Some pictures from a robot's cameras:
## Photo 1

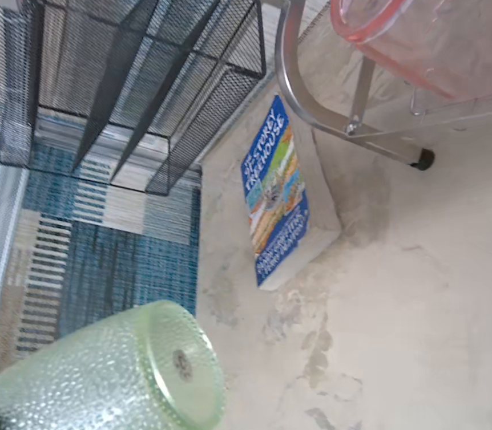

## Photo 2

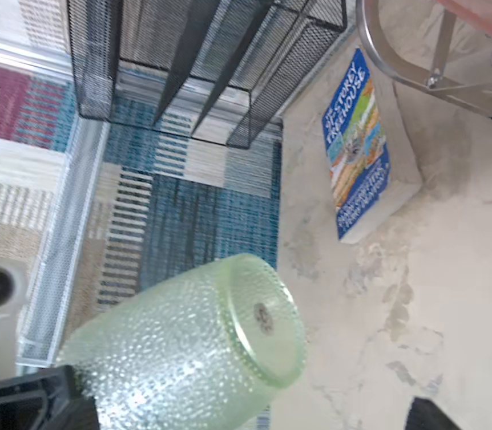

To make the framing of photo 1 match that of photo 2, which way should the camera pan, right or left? Left.
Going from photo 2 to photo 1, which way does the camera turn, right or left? Right.
